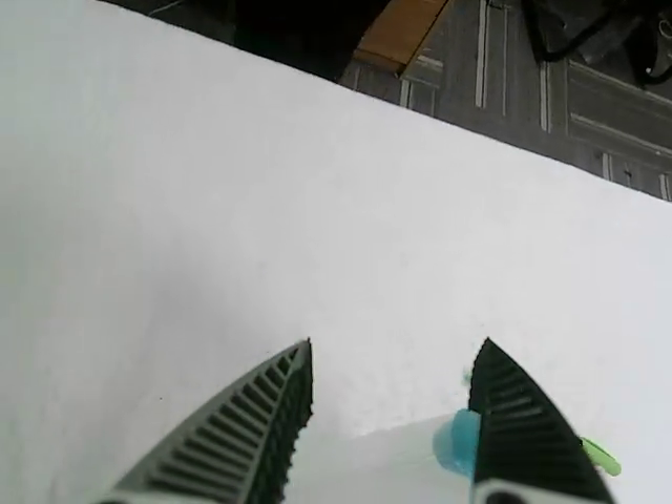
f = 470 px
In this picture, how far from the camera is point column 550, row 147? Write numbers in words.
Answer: one hundred forty-nine centimetres
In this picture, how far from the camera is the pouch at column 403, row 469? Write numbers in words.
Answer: thirty-three centimetres
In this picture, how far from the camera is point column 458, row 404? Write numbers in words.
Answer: thirty-five centimetres
